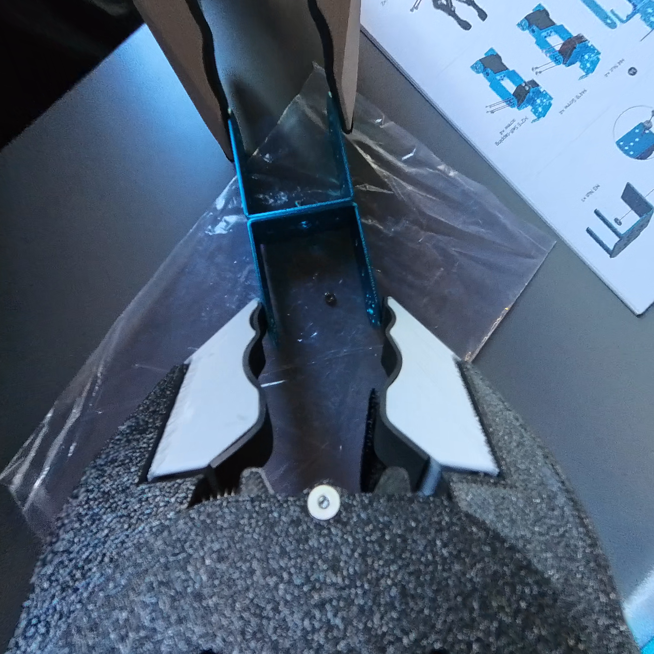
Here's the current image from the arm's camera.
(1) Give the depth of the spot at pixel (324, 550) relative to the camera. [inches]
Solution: approximately 1.8 in
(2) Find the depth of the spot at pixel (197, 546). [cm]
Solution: approximately 4.6 cm
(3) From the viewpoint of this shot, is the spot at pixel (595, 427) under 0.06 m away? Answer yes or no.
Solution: no
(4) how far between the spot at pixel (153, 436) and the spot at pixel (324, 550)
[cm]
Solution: approximately 4.9 cm
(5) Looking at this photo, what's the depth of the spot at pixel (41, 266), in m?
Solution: approximately 0.160 m
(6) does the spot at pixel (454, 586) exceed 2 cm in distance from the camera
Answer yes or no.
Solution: yes
